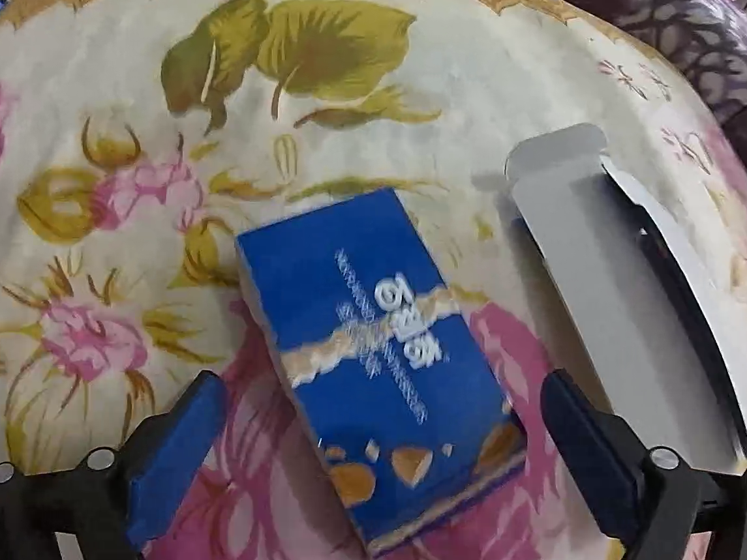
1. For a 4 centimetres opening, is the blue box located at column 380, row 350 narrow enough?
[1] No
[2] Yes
[1]
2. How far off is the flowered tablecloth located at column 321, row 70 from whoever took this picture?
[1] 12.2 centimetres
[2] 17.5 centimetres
[2]
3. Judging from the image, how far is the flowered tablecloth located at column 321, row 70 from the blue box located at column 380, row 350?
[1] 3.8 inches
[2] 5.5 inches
[2]
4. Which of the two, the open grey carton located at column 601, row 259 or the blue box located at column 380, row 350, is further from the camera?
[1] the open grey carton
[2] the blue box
[1]
